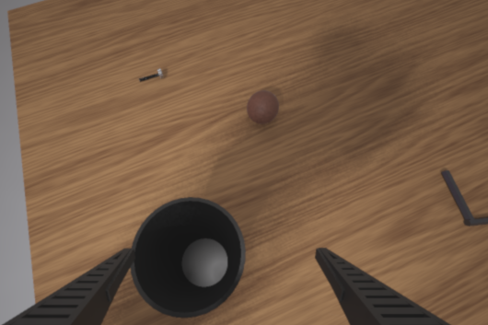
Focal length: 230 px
### The ball - up or down from the gripper axis in the wrist image? Reply in plain English.
To point right at the ball, the image-frame shift for the gripper is up.

### Tell me the up/down offset of the cup relative to the end effector's line of sight in the wrist image. Answer in mm. Reply in plain English.
In the wrist view, the vertical jog that puts the tool tip in line with the cup is 88 millimetres down.

### what correction lines the end effector up with the bolt? horizontal and vertical
Answer in mm. Reply in plain English.
To line the gripper up with the bolt, it should move 112 millimetres left and 112 millimetres up.

### Can you see if the ball is left of the fingertips? (yes/no)
No

### Distance from the end of the fingers to the hex key, please. Answer in mm. Reply in plain English.
From the fingertips, the distance to the hex key comes to 308 millimetres.

### how much do we shift the wrist sideways to center the fingers on the cup
Answer in mm. Reply in plain English.
With respect to the gripper tips, the lateral displacement of the cup is 41 millimetres left.

### What's the distance from my viewpoint to the cup (mm)? Reply in plain English.
From the viewpoint of this photo, the cup is 258 millimetres away.

### Measured only along the gripper's pointing direction, how far away from the fingertips is the bolt (mm)? Reply in plain English.
The bolt lies ahead of the gripper tips, along the gripper axis, by 289 millimetres.

